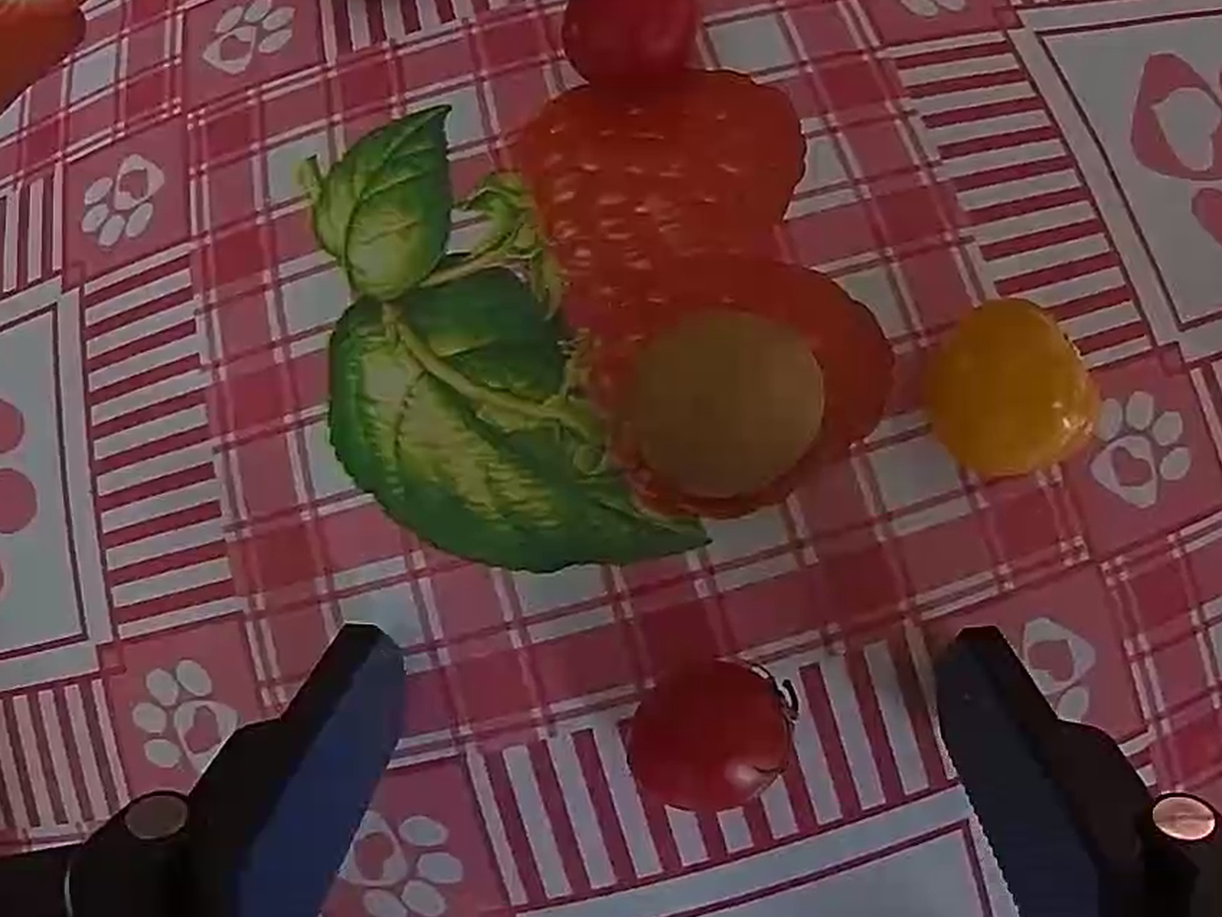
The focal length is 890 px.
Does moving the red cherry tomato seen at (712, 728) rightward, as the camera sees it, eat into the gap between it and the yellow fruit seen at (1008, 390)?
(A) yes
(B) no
A
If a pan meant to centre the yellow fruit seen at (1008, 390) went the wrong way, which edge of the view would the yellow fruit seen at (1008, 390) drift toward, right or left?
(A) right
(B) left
A
